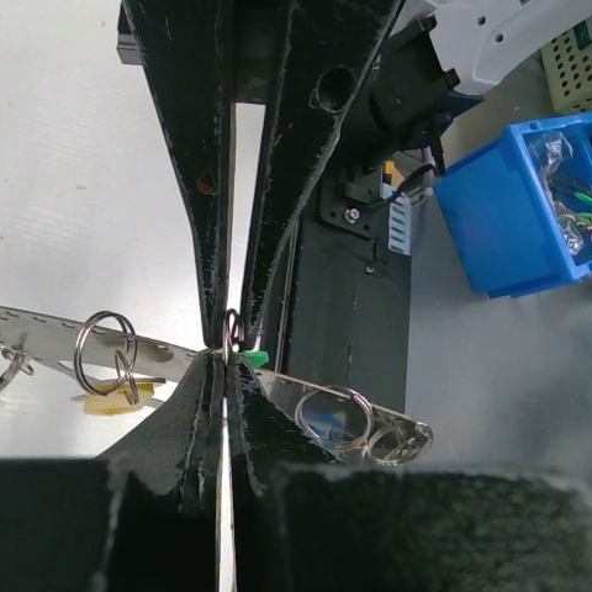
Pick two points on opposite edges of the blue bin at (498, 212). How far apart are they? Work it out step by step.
True size ~ 15.1 cm
Opposite edges: (516, 124), (580, 279)
Size in pixels = sqrt((580 - 516)**2 + (279 - 124)**2) = 168 px
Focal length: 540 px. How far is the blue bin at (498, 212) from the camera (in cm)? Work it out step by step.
Depth = focal length * true size / size in pixels = 540 * 15.1 / 168 = 48.5 cm
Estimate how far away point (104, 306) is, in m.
0.401
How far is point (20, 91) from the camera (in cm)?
41.2
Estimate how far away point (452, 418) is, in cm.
52.3
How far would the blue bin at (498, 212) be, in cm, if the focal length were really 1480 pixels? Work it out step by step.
Depth = focal length * true size / size in pixels = 1480 * 15.1 / 168 = 133.0 cm
